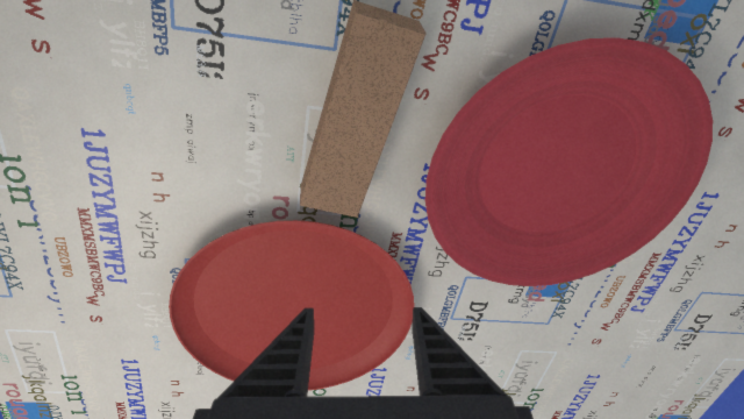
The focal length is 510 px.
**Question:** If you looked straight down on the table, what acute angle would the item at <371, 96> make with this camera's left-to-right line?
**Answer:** 72 deg

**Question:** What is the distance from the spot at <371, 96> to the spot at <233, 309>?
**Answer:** 231 mm

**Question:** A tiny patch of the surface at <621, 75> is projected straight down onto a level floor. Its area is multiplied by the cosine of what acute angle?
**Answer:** 24 deg

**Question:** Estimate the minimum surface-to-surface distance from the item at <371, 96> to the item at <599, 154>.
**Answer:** 36 mm

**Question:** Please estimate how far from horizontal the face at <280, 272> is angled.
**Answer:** 0 deg

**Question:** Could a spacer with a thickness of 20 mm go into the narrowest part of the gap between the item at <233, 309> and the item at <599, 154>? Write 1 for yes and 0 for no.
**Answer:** 1

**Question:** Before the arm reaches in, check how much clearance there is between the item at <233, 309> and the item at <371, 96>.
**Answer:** 19 mm

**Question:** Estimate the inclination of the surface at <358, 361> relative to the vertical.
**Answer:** 62 deg

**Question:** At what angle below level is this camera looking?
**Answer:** 54 deg

